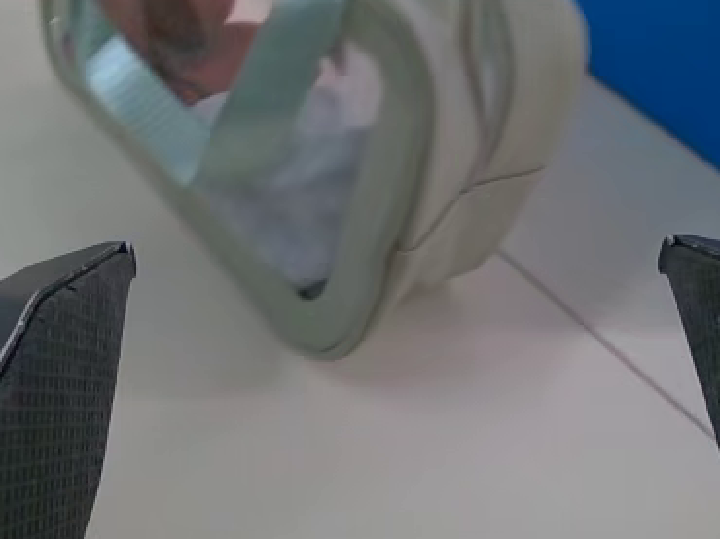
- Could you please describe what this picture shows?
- A pale green and cream bag with a see-through panel sits on a whitish surface, with dark textured gripper fingers at the left and right edges and a blue area in the upper right corner.
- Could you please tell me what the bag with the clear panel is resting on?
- It is resting on a pale, whitish surface.
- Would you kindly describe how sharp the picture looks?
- Soft and somewhat blurry.
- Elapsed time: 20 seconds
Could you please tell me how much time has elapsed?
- 20 seconds
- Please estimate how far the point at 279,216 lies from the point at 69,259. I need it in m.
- 0.185m.
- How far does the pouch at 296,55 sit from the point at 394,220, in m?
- 0.058m.
